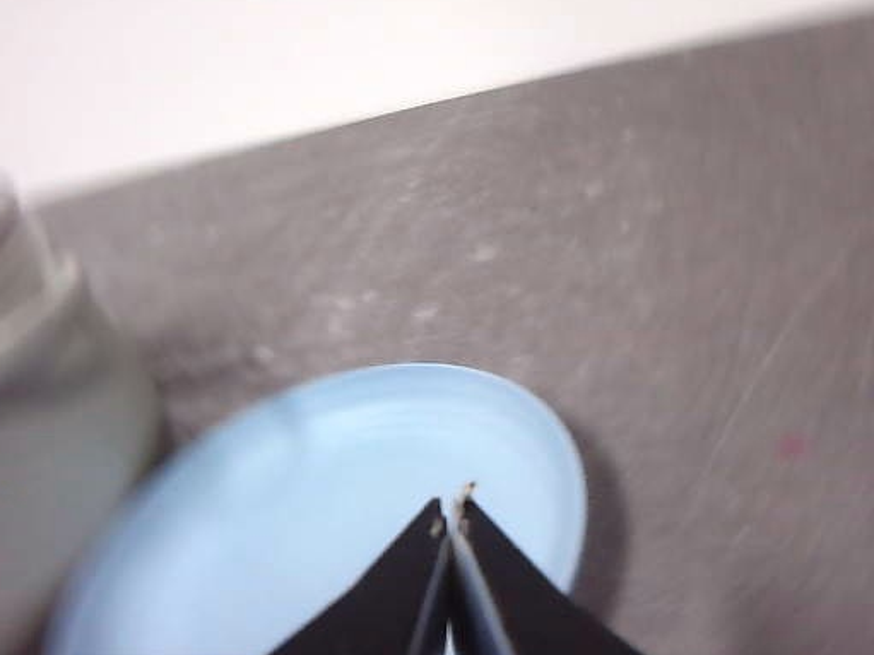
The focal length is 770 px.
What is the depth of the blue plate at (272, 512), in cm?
30.6
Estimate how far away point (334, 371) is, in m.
0.418
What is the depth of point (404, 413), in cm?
34.9
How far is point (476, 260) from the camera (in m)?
0.470
